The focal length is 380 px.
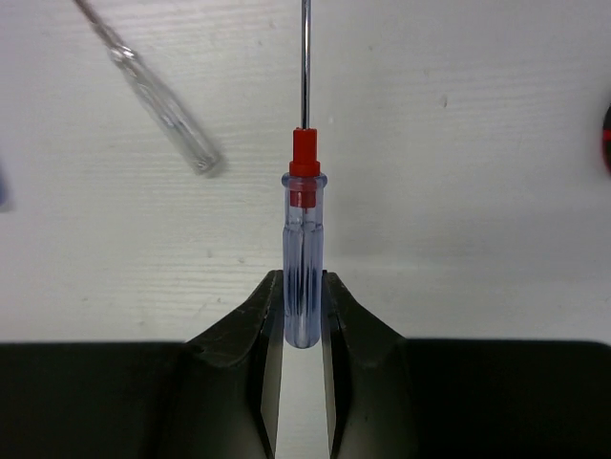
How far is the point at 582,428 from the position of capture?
0.029 metres

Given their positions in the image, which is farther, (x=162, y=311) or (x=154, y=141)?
(x=162, y=311)

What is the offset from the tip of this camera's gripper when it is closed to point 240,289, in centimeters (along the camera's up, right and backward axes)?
(-1.2, -3.4, -5.5)

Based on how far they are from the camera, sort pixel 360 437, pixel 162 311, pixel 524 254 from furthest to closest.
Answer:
pixel 162 311 → pixel 524 254 → pixel 360 437

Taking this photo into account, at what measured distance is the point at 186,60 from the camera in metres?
0.180

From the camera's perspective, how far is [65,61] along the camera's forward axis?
0.184 m

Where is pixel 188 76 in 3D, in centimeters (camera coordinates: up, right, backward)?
(7.4, -5.5, -18.1)

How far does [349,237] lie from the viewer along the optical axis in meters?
0.193

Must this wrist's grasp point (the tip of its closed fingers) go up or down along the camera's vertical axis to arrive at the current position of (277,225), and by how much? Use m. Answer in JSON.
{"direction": "up", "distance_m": 0.022}

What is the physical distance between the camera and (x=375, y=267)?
0.195 meters

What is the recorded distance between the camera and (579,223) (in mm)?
182

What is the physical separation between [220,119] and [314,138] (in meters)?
0.078

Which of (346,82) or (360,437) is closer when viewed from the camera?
(360,437)

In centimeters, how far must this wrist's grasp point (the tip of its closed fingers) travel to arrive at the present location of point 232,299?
7.1

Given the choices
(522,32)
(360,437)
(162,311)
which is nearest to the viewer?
(360,437)

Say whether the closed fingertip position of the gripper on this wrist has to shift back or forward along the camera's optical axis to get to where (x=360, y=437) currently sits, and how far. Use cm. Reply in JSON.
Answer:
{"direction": "back", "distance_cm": 9.0}

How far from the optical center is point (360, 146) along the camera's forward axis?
0.182m

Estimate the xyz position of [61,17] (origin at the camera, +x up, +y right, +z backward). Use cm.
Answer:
(10.2, -11.6, -18.0)

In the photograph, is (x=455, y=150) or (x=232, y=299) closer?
(x=455, y=150)

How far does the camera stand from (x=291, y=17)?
0.172 m

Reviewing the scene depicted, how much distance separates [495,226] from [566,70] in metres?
0.076

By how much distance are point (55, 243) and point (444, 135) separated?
0.213 m

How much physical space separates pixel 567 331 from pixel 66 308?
27.6 centimetres

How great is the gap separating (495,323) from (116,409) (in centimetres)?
20.7

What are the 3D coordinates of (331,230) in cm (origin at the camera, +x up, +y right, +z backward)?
(-0.1, 1.5, -19.3)

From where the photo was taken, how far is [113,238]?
203mm

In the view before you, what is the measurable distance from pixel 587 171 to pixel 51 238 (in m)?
0.278
